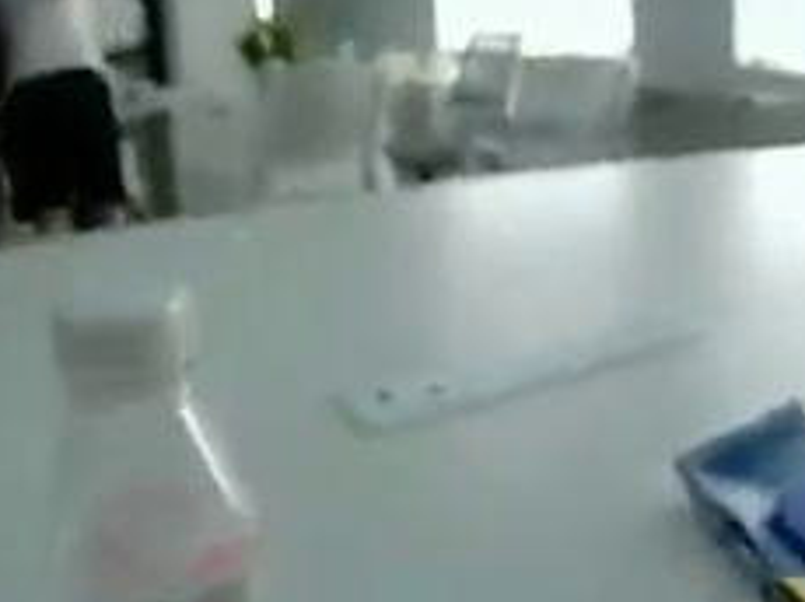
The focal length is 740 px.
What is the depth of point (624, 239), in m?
0.80
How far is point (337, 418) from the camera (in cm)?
45.7
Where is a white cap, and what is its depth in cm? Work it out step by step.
Pixel: (124, 334)
Opposite edges: (54, 337), (194, 337)
Size in the image = 194 - 54 = 140 px
Actual size ≈ 3.1 cm
Distance = focal length × actual size / size in the image = 740 × 3.1 / 140 = 16.4 cm
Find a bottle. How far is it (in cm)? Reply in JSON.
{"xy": [152, 533], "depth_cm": 16.4}
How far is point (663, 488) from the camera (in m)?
0.36
